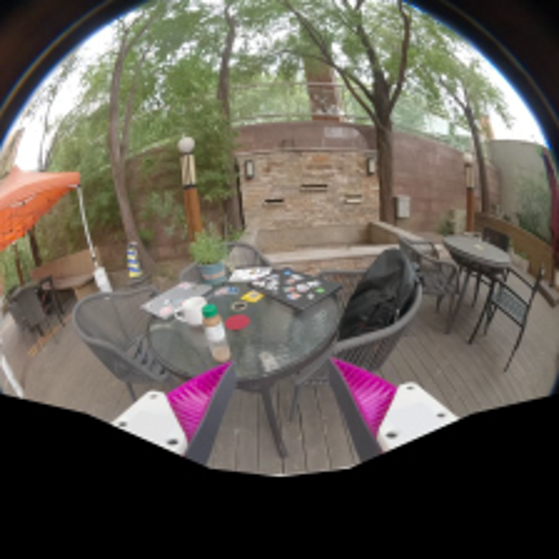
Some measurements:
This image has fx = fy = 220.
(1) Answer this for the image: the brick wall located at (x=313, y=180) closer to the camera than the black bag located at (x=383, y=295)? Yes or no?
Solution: no
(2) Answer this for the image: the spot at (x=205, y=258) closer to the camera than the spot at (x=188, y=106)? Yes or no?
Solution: yes
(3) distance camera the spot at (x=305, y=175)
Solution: roughly 3.51 m
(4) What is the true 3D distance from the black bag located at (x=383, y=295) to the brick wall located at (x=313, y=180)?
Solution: roughly 3.32 m
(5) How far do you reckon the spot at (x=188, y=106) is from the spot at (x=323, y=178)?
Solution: roughly 2.68 m
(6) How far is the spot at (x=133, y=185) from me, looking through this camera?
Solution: roughly 3.25 m
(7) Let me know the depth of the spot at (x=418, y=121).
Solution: roughly 3.08 m
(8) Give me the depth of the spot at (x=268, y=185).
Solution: roughly 3.56 m
